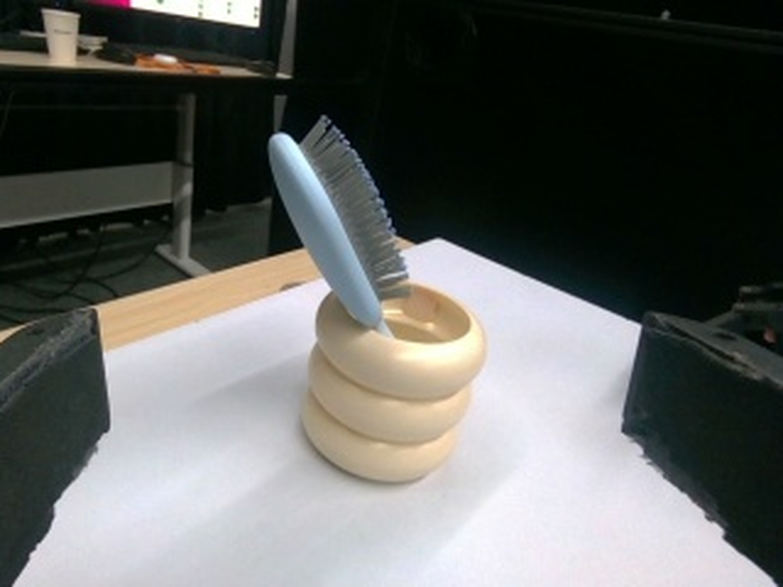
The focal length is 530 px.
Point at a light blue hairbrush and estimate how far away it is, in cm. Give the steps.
Location: (324, 179)
Endpoints: (305, 248), (382, 209)
Size in pixels = √((382 − 305)² + (248 − 209)²) = 86 px
Physical size ≈ 4.1 cm
Depth = focal length × physical size ÷ size in pixels = 530 × 4.1 ÷ 86 = 25.3 cm
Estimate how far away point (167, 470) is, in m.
0.309
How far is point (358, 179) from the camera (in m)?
0.246
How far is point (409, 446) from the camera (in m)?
0.311
